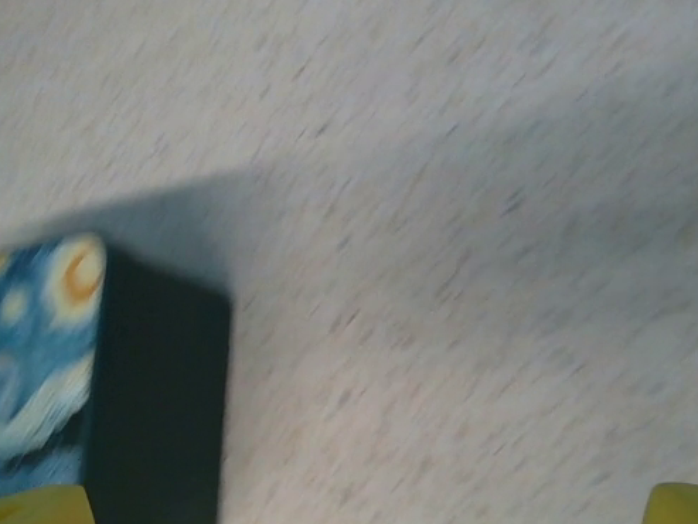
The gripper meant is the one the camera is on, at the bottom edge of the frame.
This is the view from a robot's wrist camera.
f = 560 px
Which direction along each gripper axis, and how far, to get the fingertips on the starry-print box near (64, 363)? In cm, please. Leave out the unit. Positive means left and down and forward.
[10.5, 3.1, 9.6]
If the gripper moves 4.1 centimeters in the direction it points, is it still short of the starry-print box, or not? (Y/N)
Y.
